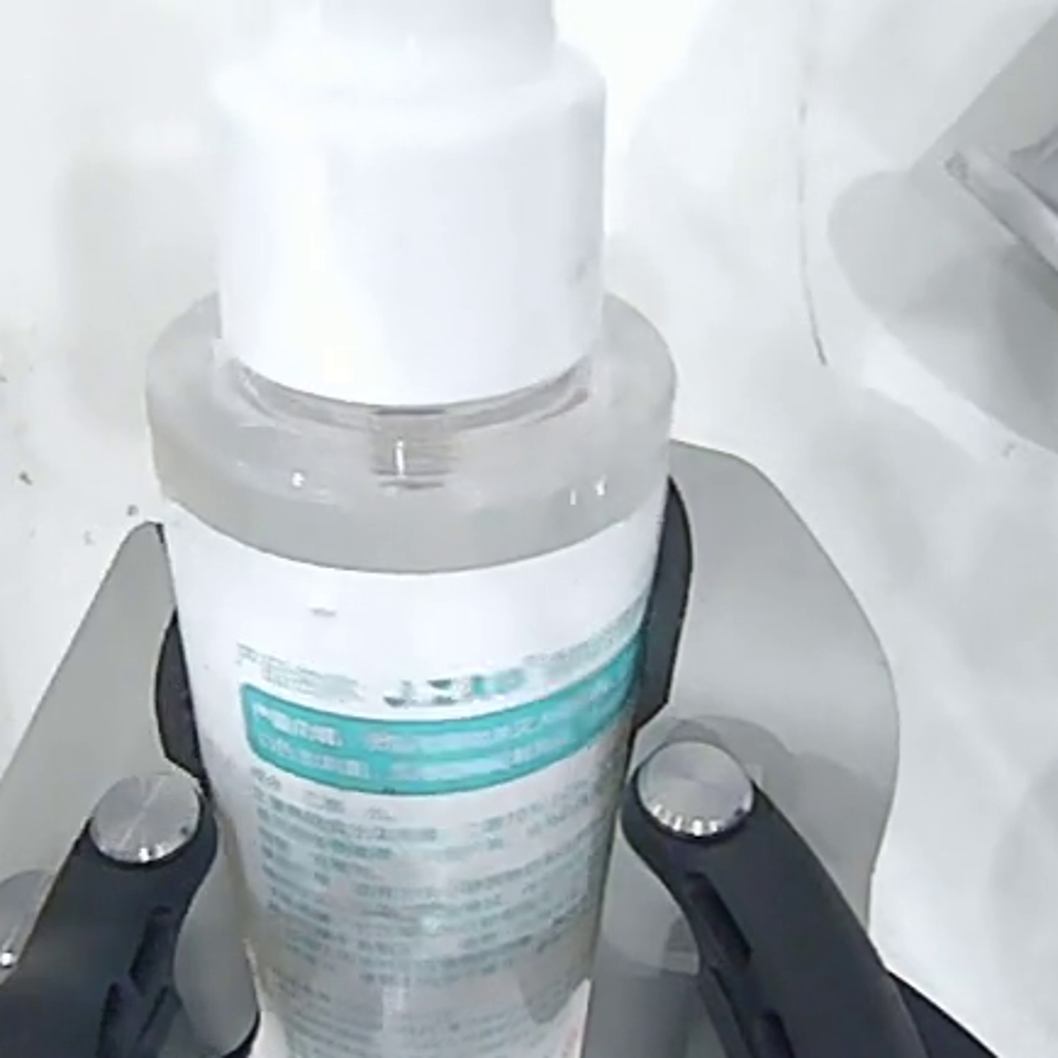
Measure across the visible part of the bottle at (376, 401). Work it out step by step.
Actual size ~ 3.6 cm
Edges: (153, 437), (665, 356)
Size in pixels = sqrt((665 - 153)**2 + (437 - 356)**2) = 518 px
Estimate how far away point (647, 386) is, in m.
0.08
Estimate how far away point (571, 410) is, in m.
0.08
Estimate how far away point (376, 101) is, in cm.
6.2
